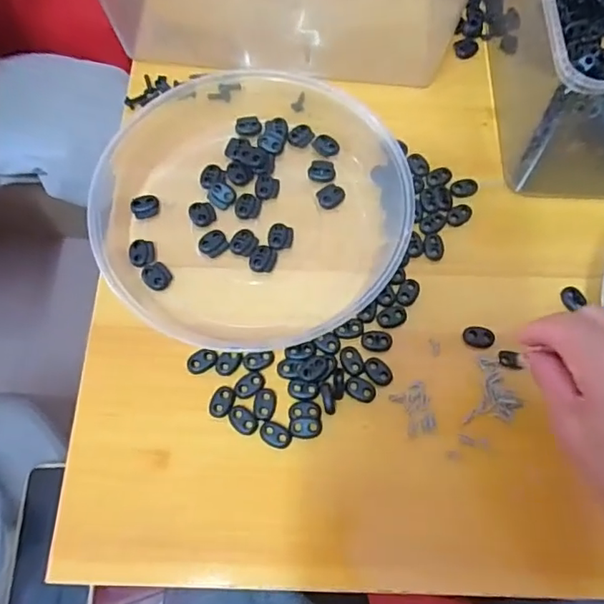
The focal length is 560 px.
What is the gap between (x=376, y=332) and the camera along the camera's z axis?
1.340 feet

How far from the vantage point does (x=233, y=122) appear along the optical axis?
47.4 centimetres

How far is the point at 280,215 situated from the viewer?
0.444 metres

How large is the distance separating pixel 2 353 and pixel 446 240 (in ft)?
2.854

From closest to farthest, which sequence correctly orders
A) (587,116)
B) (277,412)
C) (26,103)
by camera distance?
1. (277,412)
2. (587,116)
3. (26,103)

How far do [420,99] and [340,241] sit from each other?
15.9cm

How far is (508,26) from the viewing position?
46.6cm

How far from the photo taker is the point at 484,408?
1.273 feet

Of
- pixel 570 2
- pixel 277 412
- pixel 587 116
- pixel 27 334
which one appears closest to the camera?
pixel 277 412

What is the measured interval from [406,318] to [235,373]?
13.1cm

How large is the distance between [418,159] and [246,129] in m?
0.144

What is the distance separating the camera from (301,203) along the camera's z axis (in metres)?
0.447

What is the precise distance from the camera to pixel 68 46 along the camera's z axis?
870 mm

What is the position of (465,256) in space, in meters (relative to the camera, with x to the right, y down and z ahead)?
(0.125, -0.035, 0.431)

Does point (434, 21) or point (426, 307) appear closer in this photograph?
point (426, 307)

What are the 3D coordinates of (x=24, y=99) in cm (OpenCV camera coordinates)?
(-38.2, -27.9, 77.5)

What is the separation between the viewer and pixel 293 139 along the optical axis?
1.536 feet

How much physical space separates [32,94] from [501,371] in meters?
0.722

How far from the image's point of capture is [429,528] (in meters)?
0.406

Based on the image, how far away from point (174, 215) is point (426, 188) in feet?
0.661

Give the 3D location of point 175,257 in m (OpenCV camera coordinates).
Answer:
(-0.096, -0.034, 0.429)

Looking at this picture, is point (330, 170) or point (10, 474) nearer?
point (330, 170)
